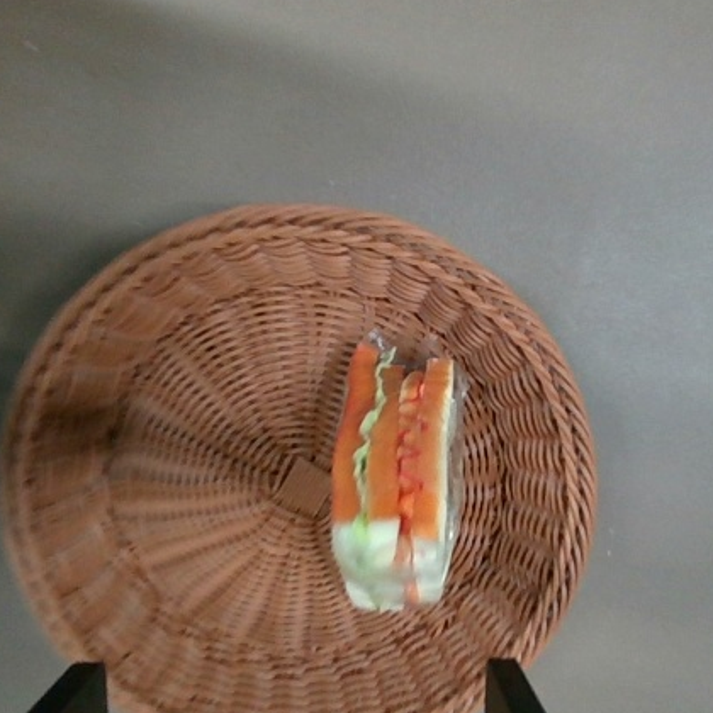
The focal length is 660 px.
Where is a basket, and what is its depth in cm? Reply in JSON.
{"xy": [163, 501], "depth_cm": 35.5}
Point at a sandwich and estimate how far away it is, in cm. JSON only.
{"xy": [394, 474], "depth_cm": 25.7}
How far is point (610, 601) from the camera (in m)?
0.401
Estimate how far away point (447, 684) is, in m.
0.358
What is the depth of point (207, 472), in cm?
35.3
